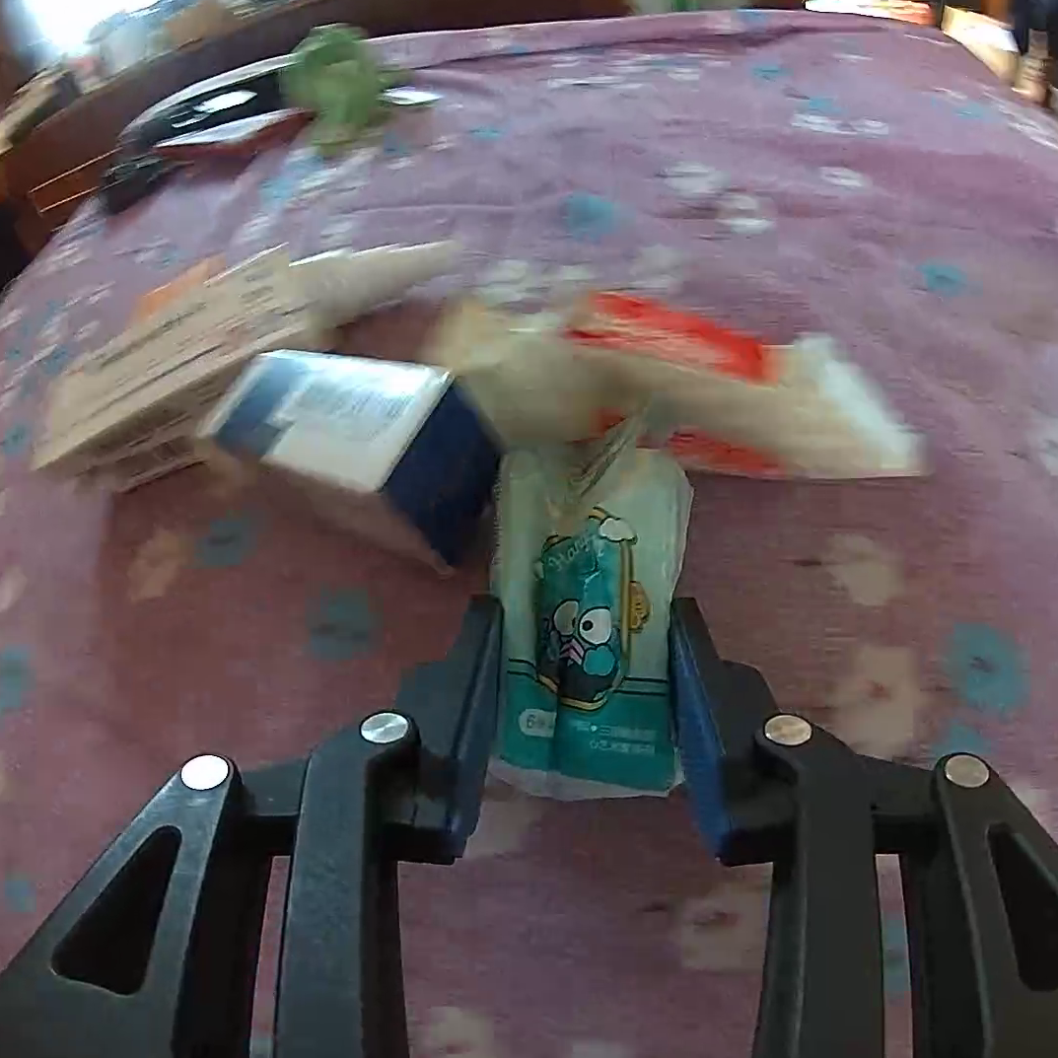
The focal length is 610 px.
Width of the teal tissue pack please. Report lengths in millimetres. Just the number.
30
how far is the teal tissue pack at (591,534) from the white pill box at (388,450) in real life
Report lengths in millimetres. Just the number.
46
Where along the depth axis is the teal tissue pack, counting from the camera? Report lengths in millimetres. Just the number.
112
